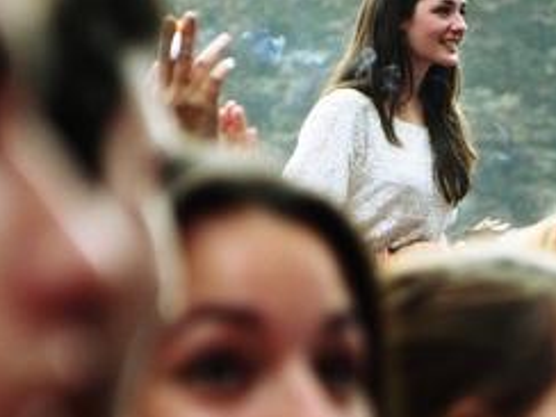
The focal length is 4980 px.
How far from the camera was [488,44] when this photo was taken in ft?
260

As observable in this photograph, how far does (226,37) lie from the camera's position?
9216 mm

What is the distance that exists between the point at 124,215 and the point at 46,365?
1.45ft

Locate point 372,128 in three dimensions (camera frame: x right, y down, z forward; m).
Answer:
(0.29, -0.25, 15.50)

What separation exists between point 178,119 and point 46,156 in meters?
6.44

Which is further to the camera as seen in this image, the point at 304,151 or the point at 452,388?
the point at 304,151

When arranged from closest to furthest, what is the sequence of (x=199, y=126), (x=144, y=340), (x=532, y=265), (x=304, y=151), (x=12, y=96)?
1. (x=12, y=96)
2. (x=144, y=340)
3. (x=532, y=265)
4. (x=199, y=126)
5. (x=304, y=151)

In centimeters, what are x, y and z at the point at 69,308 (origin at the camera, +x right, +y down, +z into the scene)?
(-10, 5, 239)

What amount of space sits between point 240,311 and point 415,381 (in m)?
0.94

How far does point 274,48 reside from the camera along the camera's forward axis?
25.3 m

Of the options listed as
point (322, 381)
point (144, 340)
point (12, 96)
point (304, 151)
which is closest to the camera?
point (12, 96)

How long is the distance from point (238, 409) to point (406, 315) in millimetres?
1084

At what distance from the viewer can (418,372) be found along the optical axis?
632 centimetres

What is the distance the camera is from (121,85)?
311 centimetres

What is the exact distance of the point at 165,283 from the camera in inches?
116

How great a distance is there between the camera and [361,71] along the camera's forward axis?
16.1 m

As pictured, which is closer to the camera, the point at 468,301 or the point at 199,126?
the point at 468,301

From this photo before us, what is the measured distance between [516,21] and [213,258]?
74.5m

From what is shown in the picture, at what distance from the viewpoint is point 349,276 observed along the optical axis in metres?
5.59

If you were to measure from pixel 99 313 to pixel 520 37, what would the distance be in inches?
3015

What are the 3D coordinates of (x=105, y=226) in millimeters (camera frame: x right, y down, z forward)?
(-87, 9, 2526)

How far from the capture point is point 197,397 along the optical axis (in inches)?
212
